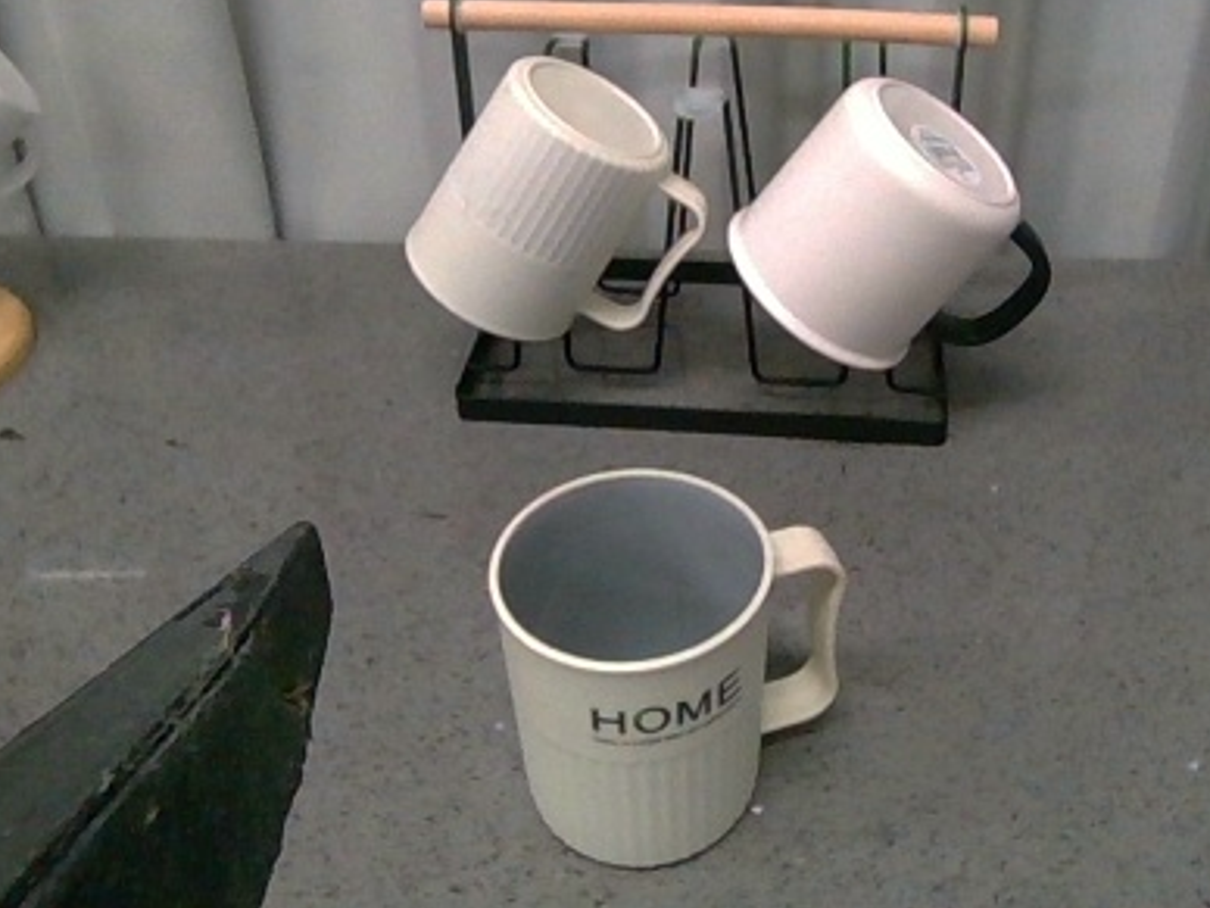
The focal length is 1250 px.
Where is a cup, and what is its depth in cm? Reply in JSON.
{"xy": [643, 666], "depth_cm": 33.4}
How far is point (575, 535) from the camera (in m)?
0.402
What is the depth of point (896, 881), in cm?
37.9
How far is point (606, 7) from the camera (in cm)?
54.3
